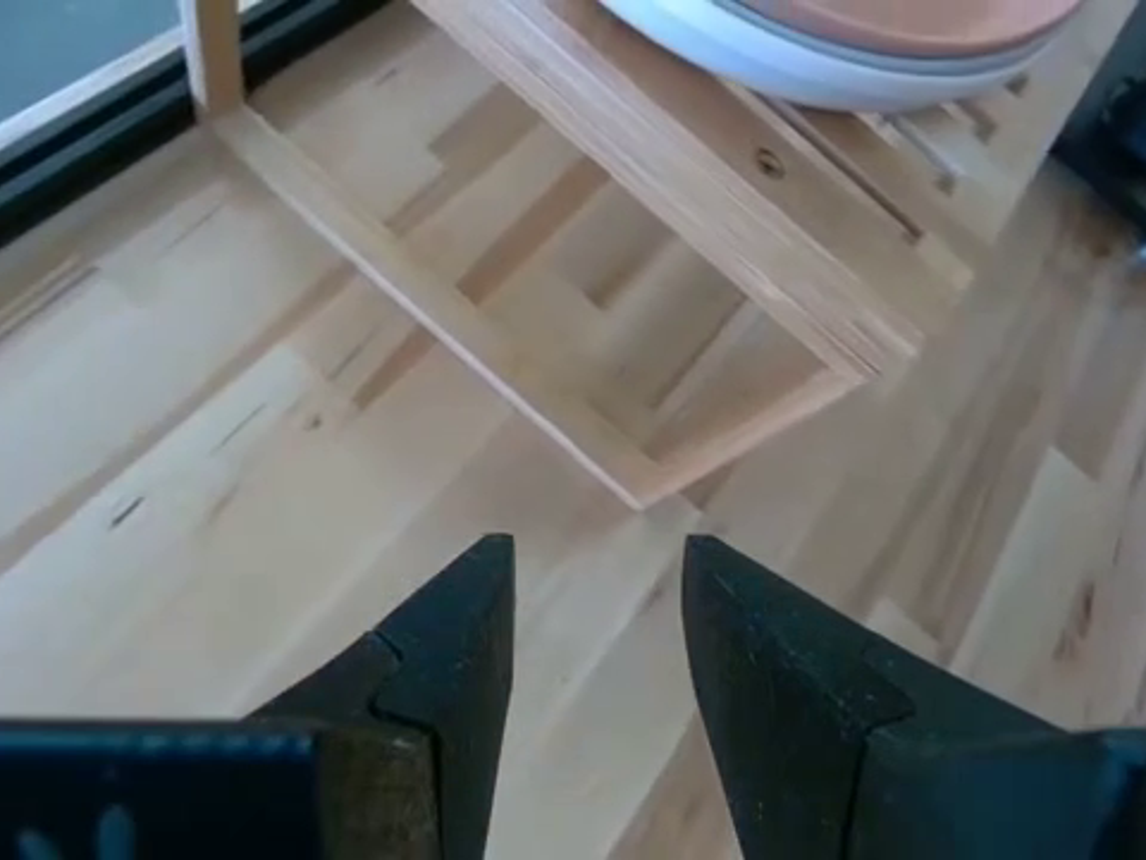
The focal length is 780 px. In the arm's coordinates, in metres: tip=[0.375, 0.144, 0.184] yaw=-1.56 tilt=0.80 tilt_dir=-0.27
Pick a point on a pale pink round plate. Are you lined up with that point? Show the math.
Pale pink round plate: at (934, 37)
Spot straight below the gripper: (425, 693)
Gap right in the picture ≈ 0.074 m
Gap up in the picture ≈ 0.118 m
Picture right, in the arm's axes = (cos(yaw), sin(yaw)) = (cos(-1.56), sin(-1.56)) = (0.011, -1.000)
Picture up, in the arm's axes = (-sin(yaw), cos(yaw)) = (1.000, 0.011)
Move = gap right · picture right + gap up · picture up = 0.074 · (0.011, -1.000) + 0.118 · (1.000, 0.011) = (0.119, -0.073) m
Goal = tip + move = (0.375, 0.144) + (0.119, -0.073) = (0.494, 0.071) m
Length of the move = √(0.119² + (-0.073)²) = 0.140 m
Lined up (within 0.02 m)? 0.140 ≥ 0.02, so no
